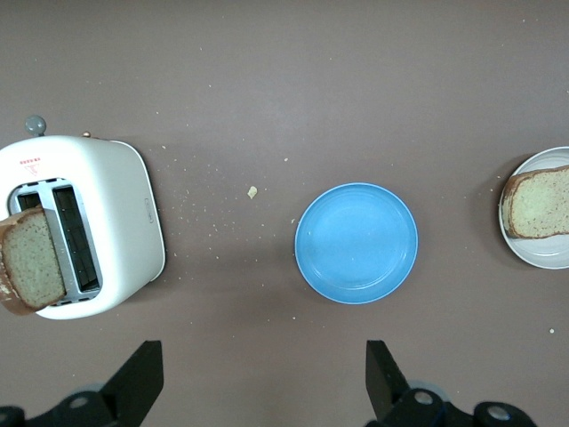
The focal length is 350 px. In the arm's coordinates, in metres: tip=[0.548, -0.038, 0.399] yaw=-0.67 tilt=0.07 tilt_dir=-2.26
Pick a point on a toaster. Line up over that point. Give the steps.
Toaster: pixel (90, 182)
Spot straight below the gripper: (281, 216)
Gap right in the image ≈ -0.217 m
Gap up in the image ≈ 0.069 m
Image right, in the arm's axes = (cos(yaw), sin(yaw)) = (cos(-0.67), sin(-0.67)) = (0.784, -0.621)
Image up, in the arm's axes = (-sin(yaw), cos(yaw)) = (0.621, 0.784)
Move = gap right × image right + gap up × image up = -0.217 × (0.784, -0.621) + 0.069 × (0.621, 0.784) = (-0.127, 0.189) m
Target = tip + move = (0.548, -0.038) + (-0.127, 0.189) = (0.421, 0.151) m
Length of the move = √((-0.127)² + 0.189²) = 0.228 m
Lined up already (within 0.02 m)? 0.228 ≥ 0.02, so no
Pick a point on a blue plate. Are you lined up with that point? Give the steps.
Blue plate: pixel (356, 242)
Spot straight below the gripper: (281, 216)
Gap right in the image ≈ 0.123 m
Gap up in the image ≈ -0.046 m
Image right, in the arm's axes = (cos(yaw), sin(yaw)) = (cos(-0.67), sin(-0.67)) = (0.784, -0.621)
Image up, in the arm's axes = (-sin(yaw), cos(yaw)) = (0.621, 0.784)
Move = gap right × image right + gap up × image up = 0.123 × (0.784, -0.621) + (-0.046) × (0.621, 0.784) = (0.068, -0.112) m
Target = tip + move = (0.548, -0.038) + (0.068, -0.112) = (0.616, -0.150) m
Length of the move = √(0.068² + (-0.112)²) = 0.131 m
Lined up (within 0.02 m)? 0.131 ≥ 0.02, so no
